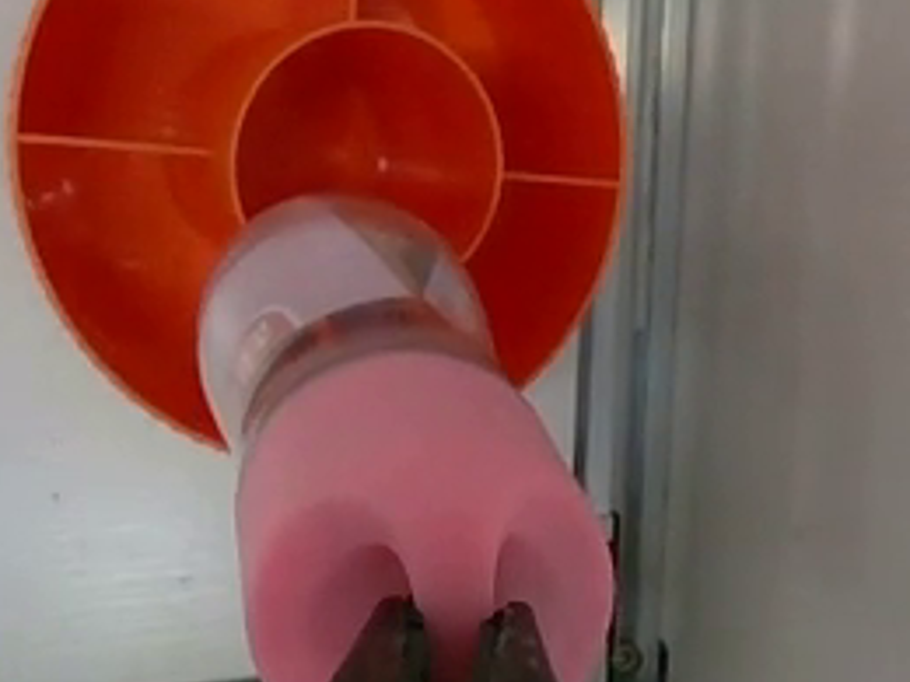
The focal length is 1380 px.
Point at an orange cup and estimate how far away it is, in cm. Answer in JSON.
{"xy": [351, 33], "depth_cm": 29.7}
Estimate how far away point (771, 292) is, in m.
0.46
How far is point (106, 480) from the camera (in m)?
0.41
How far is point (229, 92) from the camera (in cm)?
31.3
